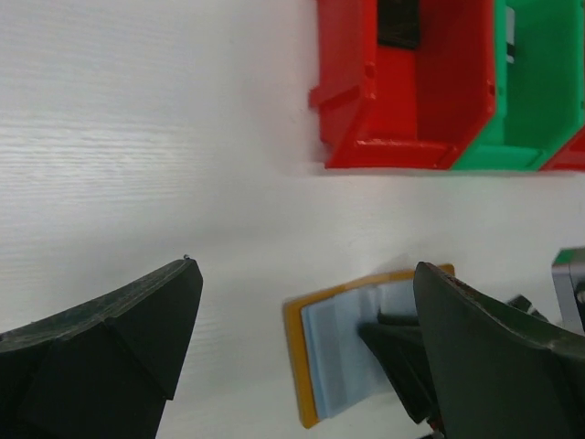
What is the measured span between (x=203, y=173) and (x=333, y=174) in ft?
0.341

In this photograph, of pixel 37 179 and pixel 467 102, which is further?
pixel 467 102

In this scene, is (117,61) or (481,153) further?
(481,153)

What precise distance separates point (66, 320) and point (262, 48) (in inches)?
9.94

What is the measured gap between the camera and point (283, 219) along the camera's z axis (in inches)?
11.95

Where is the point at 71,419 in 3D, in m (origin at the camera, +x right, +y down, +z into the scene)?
(-0.041, 0.038, 0.076)

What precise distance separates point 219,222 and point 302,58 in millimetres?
141

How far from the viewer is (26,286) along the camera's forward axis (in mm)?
236

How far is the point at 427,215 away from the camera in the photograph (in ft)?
1.199

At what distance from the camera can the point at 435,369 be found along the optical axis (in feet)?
0.380

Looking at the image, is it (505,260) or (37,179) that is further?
(505,260)

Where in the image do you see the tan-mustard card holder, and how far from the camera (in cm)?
(295, 366), 30.8 cm

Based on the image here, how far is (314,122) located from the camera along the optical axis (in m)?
0.312

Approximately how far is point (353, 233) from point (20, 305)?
231mm

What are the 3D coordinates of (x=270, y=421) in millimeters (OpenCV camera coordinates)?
(-17, 154, 302)

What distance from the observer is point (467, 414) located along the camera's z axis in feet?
0.295

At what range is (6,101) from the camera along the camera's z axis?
23.1cm

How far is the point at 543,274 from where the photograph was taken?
0.443 meters
